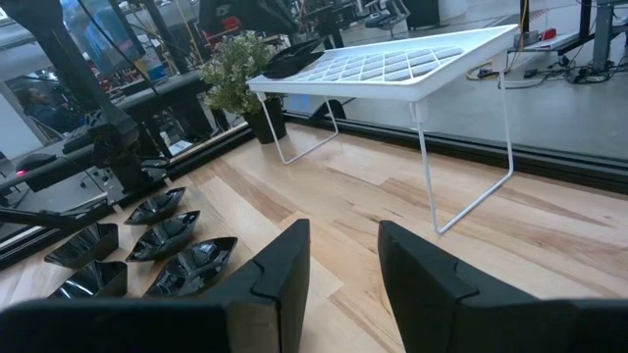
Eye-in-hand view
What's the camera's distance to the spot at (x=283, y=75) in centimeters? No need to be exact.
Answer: 47 cm
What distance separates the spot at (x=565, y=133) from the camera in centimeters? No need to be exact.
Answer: 195 cm
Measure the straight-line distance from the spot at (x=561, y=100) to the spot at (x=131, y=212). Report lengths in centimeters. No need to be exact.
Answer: 283 cm
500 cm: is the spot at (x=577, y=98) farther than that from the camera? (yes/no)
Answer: No
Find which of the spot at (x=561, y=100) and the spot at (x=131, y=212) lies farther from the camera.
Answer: The spot at (x=561, y=100)
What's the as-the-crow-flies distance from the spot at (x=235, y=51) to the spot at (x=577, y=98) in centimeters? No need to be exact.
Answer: 266 cm
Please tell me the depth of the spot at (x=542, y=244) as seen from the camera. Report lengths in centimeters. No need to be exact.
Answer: 26 cm
